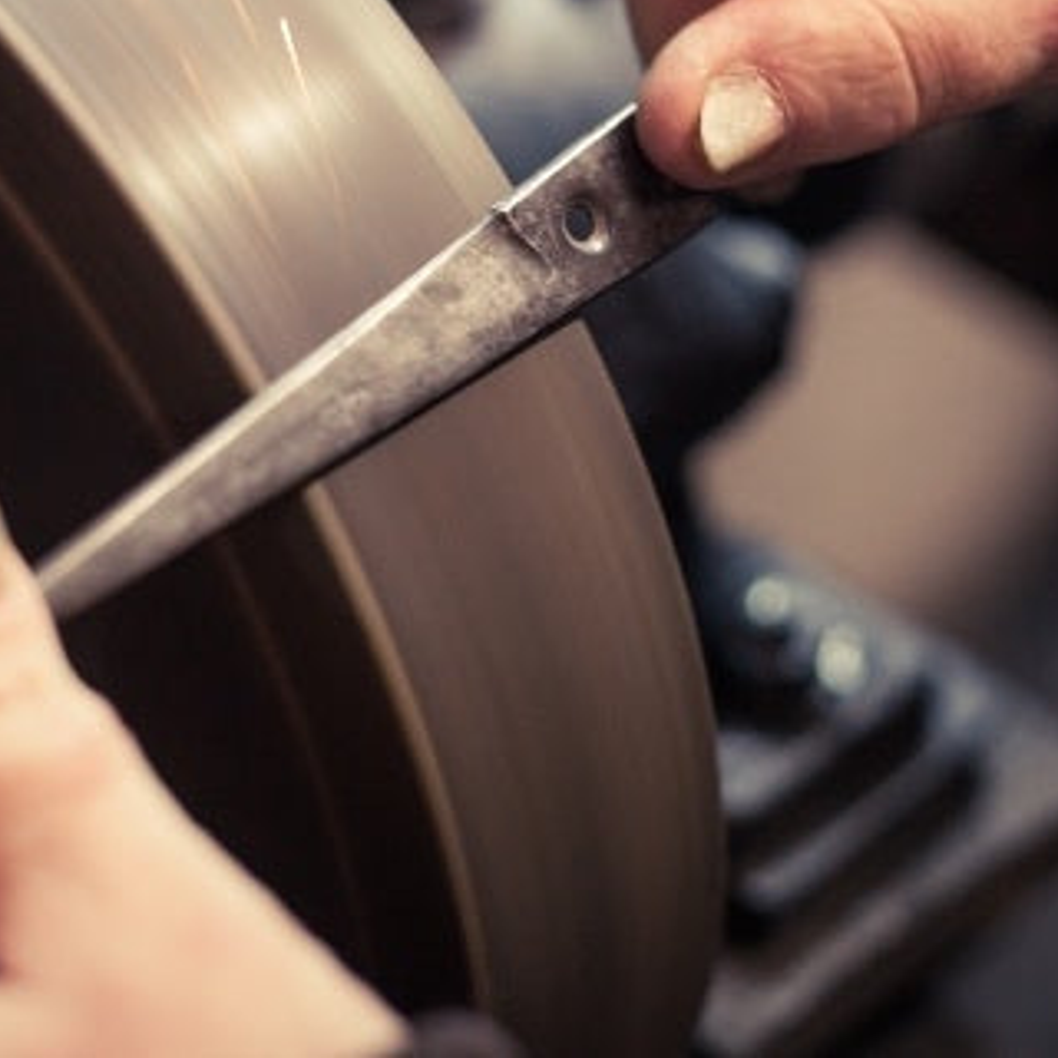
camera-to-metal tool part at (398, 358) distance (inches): 14.5
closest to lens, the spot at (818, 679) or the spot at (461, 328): spot at (461, 328)
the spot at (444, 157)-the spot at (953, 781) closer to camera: spot at (444, 157)
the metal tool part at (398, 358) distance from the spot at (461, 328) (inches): 0.3
